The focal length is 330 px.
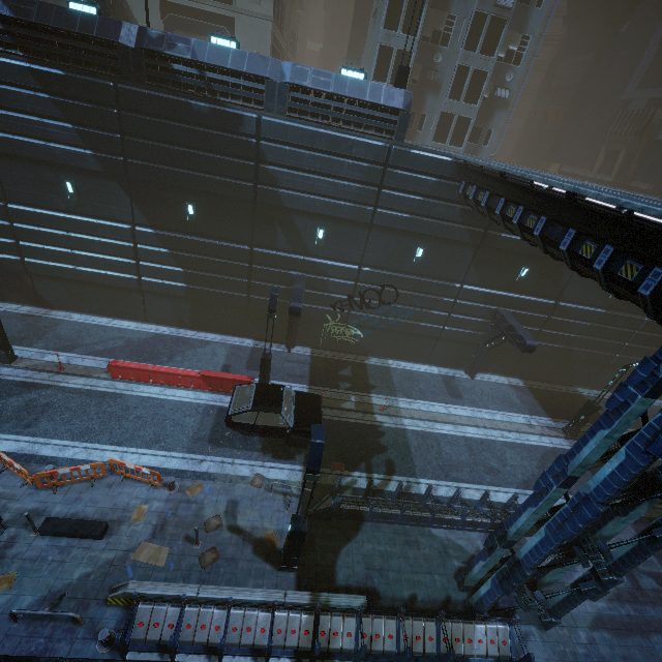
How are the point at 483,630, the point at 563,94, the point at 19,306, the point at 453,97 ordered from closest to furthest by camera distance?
the point at 483,630 < the point at 19,306 < the point at 453,97 < the point at 563,94

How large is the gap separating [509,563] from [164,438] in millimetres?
12927

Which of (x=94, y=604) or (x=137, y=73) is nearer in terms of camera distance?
(x=94, y=604)

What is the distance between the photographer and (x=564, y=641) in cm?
1053

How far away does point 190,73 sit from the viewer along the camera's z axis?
14195 millimetres

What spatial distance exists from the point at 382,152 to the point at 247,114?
6166 mm

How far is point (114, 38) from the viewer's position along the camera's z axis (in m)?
13.4

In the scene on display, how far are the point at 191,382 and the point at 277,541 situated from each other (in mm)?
8477

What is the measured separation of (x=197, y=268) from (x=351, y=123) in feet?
35.0

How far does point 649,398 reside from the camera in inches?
251

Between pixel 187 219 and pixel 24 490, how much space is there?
42.2 ft

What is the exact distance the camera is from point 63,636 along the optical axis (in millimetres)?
8547

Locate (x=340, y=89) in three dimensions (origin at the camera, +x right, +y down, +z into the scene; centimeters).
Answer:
(43, -1057, 1449)

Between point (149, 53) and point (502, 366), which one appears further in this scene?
point (502, 366)

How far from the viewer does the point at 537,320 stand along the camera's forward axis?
20.2m

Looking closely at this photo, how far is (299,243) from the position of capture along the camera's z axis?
17703mm

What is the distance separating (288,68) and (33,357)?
18035 millimetres

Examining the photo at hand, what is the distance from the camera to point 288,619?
30.0ft

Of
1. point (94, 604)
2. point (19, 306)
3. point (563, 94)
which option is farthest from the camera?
point (563, 94)

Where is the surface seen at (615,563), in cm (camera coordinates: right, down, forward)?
(759, 619, 882)

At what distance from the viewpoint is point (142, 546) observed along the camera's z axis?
1051 cm

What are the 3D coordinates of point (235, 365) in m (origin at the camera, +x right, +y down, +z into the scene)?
(-5.34, 1.93, 18.47)

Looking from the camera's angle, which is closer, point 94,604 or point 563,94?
point 94,604
